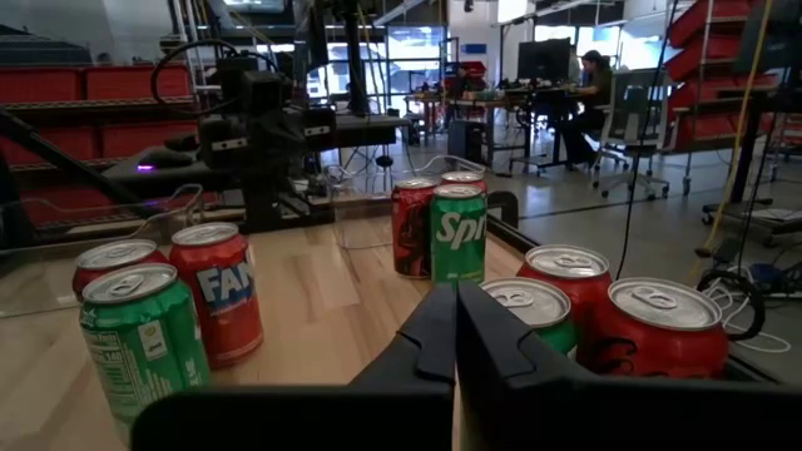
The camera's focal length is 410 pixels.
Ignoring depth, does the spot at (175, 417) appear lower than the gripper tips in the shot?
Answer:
yes
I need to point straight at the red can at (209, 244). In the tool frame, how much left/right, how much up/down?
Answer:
17.4 centimeters to the left, 7.6 centimeters down
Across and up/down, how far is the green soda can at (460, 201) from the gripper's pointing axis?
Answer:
4.8 centimeters to the right, 7.2 centimeters down
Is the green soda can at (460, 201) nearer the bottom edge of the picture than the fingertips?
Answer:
no
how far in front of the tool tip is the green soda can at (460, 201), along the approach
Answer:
33.3 centimeters
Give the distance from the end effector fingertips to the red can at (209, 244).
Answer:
28.9 centimeters
